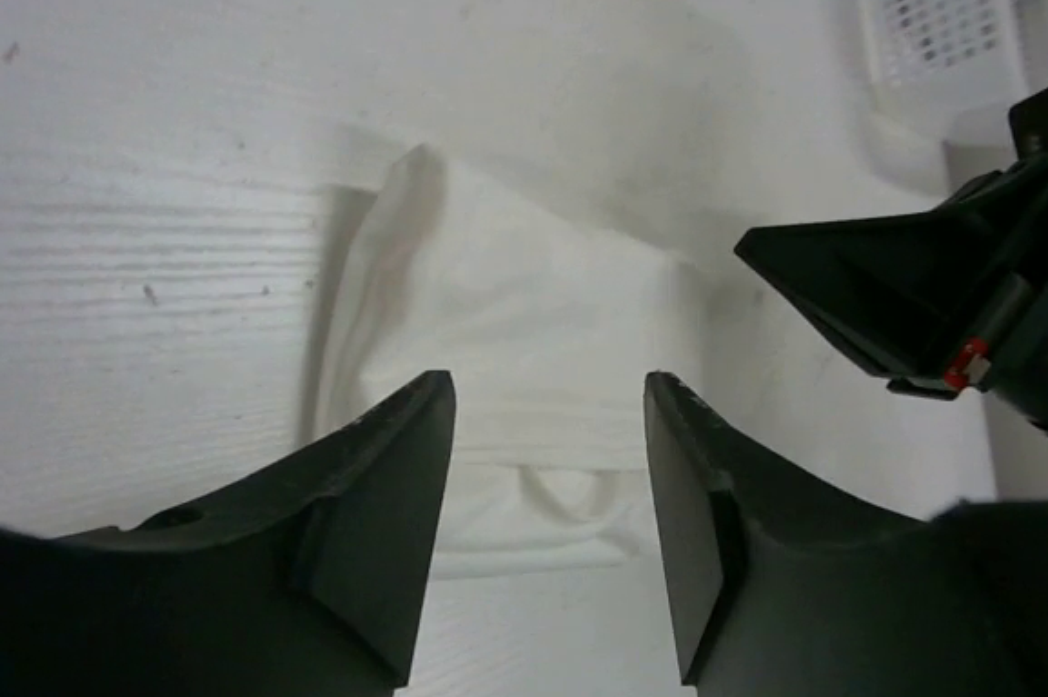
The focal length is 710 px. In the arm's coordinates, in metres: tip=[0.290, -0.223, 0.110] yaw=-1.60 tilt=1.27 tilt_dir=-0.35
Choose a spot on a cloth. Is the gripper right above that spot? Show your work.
Cloth: at (551, 313)
Going straight down, the gripper lands at: (332, 421)
Error right in the picture: about 0.087 m
Error up in the picture: about 0.050 m
Picture right, in the arm's axes = (cos(yaw), sin(yaw)) = (cos(-1.60), sin(-1.60)) = (-0.029, -1.000)
Picture up, in the arm's axes = (-sin(yaw), cos(yaw)) = (1.000, -0.029)
Move = error right * picture right + error up * picture up = 0.087 * (-0.029, -1.000) + 0.050 * (1.000, -0.029) = (0.047, -0.088) m
Goal = tip + move = (0.290, -0.223) + (0.047, -0.088) = (0.337, -0.311) m
Distance to move = sqrt(0.047^2 + (-0.088)^2) = 0.100 m
Lined up (within 0.02 m)? 0.100 >= 0.02, so no
